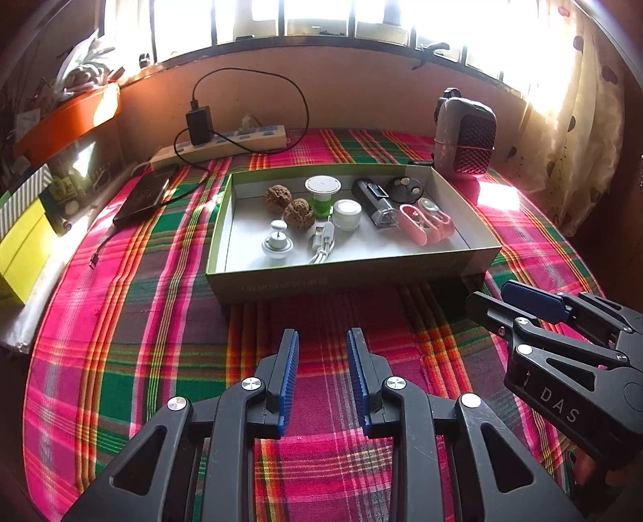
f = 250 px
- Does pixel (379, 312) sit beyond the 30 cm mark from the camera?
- No
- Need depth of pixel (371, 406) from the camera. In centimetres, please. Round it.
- Around 7 cm
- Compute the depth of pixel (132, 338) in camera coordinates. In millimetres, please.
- Around 149 mm
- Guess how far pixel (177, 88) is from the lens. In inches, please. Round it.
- Around 13 in
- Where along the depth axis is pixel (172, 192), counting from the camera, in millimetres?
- Around 291 mm
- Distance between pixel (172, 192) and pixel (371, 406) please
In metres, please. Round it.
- Around 0.35 m
